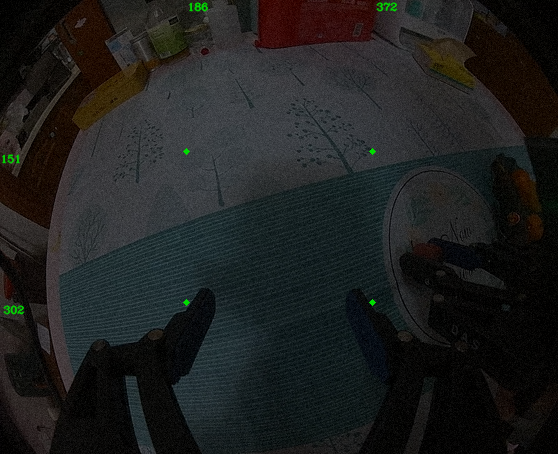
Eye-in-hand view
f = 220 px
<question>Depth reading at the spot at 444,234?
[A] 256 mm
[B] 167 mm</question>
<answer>B</answer>
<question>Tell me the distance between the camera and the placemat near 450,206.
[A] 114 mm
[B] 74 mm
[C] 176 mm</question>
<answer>C</answer>
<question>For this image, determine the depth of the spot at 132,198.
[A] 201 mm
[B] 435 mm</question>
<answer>A</answer>
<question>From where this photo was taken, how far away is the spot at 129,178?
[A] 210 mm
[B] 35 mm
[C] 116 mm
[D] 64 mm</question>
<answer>A</answer>
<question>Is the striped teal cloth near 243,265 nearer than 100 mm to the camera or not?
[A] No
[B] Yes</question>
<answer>A</answer>
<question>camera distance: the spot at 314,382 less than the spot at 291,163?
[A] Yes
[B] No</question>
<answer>A</answer>
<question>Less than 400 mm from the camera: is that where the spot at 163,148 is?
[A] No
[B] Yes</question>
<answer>B</answer>
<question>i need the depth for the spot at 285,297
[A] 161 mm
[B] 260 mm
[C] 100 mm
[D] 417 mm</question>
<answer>A</answer>
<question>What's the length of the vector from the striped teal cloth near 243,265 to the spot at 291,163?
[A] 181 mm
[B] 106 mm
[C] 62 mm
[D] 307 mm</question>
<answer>B</answer>
